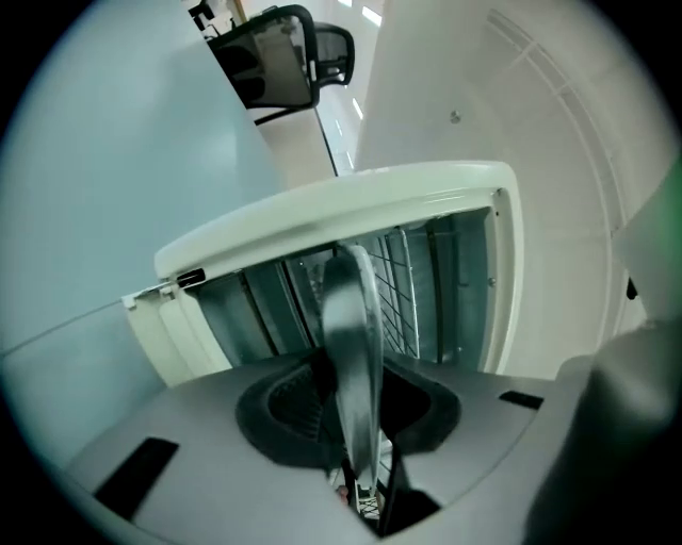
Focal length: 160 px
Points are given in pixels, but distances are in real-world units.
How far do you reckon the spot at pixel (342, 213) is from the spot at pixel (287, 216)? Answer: 3.2 cm.
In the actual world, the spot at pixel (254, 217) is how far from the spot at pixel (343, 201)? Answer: 4.7 cm.
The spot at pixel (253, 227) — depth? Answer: 7.1 cm.
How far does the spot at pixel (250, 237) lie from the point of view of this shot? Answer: 7.2 cm.
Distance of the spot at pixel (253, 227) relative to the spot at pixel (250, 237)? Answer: 0.5 cm.
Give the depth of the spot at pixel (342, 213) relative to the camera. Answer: 8.9 cm.
